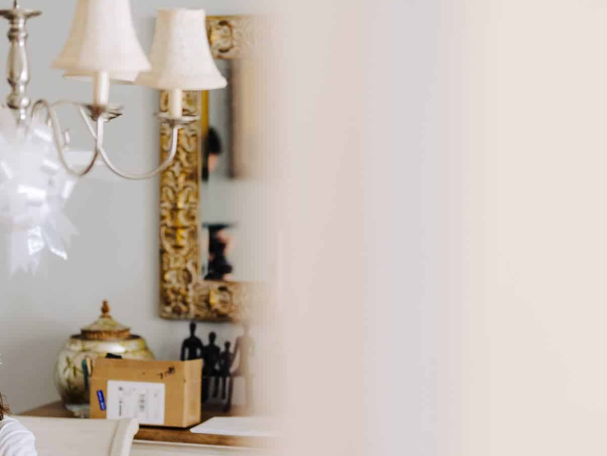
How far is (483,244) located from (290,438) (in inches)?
3.2

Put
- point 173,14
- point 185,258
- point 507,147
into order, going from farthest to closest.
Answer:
point 185,258, point 173,14, point 507,147

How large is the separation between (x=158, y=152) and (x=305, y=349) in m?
2.76

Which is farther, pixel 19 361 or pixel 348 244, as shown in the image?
pixel 19 361

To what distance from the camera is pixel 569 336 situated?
10.3 inches

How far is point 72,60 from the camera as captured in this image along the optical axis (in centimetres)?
135

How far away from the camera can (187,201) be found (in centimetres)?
297

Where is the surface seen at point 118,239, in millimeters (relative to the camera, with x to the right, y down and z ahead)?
(-588, 35, 3047)

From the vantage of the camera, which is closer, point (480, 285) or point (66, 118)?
point (480, 285)

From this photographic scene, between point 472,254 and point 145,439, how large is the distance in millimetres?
2308

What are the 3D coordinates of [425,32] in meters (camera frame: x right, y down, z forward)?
(0.03, -0.06, 0.28)

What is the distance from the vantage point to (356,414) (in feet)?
0.92

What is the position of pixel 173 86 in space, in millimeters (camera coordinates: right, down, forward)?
(-196, -211, 1453)

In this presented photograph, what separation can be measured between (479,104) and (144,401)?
239cm

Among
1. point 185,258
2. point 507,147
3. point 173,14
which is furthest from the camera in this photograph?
point 185,258

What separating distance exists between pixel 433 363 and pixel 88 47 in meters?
1.16

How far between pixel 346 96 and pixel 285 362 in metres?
0.08

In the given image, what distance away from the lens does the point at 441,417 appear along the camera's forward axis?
274 mm

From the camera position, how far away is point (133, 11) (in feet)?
9.92

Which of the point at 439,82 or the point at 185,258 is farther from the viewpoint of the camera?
the point at 185,258

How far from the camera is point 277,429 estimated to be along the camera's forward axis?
29cm

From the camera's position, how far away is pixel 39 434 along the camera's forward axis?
2.06m

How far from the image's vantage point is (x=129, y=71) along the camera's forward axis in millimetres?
1382
